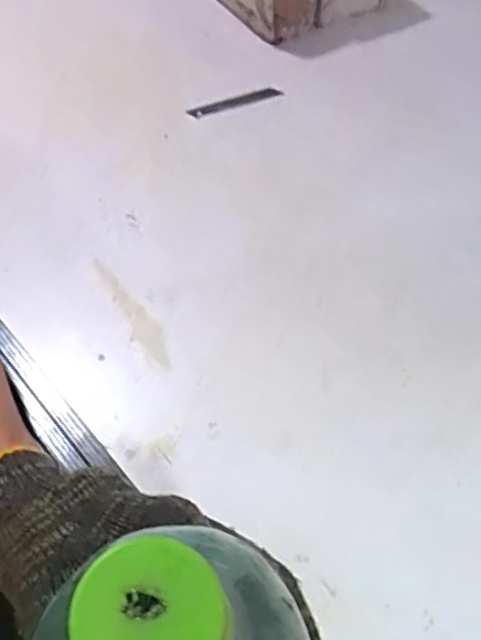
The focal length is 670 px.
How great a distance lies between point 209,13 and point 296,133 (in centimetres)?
25.7

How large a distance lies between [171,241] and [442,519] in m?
0.32

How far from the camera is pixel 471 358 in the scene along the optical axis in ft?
1.67

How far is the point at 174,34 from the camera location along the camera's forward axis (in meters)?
0.86

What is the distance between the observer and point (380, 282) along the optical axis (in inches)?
21.88

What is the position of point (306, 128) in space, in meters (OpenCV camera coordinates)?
(0.066, -0.194, 0.683)

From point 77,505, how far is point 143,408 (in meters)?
0.22

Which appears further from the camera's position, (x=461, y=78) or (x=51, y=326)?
(x=461, y=78)

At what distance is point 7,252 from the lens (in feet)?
1.99

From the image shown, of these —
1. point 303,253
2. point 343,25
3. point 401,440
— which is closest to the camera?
point 401,440

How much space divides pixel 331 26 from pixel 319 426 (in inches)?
19.34

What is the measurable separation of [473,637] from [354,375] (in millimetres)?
191

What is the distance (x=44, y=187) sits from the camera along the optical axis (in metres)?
0.67

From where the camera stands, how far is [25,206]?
25.36 inches

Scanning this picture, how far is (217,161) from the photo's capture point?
2.186 feet

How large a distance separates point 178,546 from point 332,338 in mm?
412

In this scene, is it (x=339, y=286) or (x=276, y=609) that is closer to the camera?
(x=276, y=609)

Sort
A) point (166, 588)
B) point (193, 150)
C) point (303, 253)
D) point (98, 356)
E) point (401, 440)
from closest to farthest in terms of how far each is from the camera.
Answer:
point (166, 588) → point (401, 440) → point (98, 356) → point (303, 253) → point (193, 150)

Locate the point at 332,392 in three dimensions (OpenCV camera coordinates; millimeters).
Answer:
(69, 55, 506)

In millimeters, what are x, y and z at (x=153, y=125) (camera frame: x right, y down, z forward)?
(-91, -205, 705)

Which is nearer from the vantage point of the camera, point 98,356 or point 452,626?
point 452,626

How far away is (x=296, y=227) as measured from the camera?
612 mm

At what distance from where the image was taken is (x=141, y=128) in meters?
0.70
